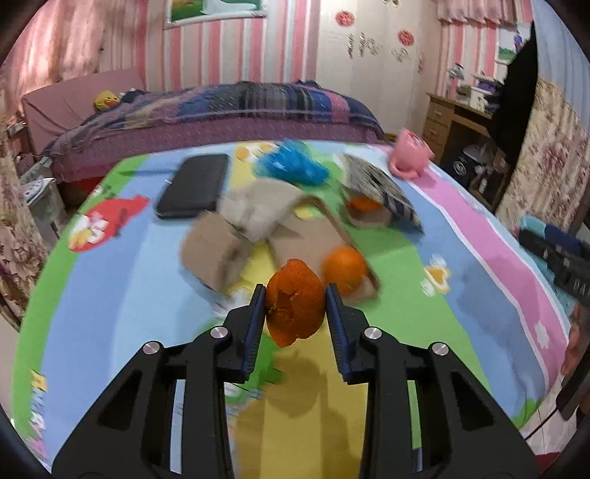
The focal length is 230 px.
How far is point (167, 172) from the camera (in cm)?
32.7
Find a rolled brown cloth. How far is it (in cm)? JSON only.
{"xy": [214, 250], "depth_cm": 16.6}
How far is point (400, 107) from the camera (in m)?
2.21
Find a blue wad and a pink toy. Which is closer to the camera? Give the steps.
Blue wad: pixel (291, 165), depth ≈ 27.9 cm
Pink toy: pixel (409, 154), depth ≈ 34.8 cm
Compare the depths: 27.9 < 34.8
Answer: blue wad
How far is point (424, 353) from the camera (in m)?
0.06
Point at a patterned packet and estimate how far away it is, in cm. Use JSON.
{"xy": [379, 188], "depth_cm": 21.9}
